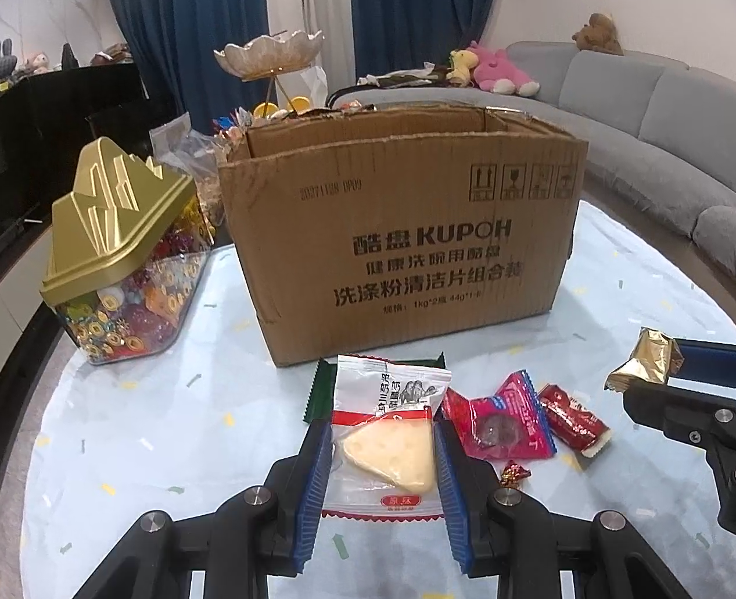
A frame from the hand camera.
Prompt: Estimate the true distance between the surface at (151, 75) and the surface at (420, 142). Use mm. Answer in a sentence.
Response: My estimate is 2852 millimetres.

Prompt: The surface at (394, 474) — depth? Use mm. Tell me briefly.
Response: Close to 104 millimetres.

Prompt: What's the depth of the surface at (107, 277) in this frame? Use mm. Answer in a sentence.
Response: I'd estimate 226 millimetres.

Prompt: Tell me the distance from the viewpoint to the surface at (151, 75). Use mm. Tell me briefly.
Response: Around 1893 millimetres.

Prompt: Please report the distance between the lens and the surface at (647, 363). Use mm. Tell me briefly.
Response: 112 millimetres.

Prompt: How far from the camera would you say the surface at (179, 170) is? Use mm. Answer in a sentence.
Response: That's 445 millimetres.

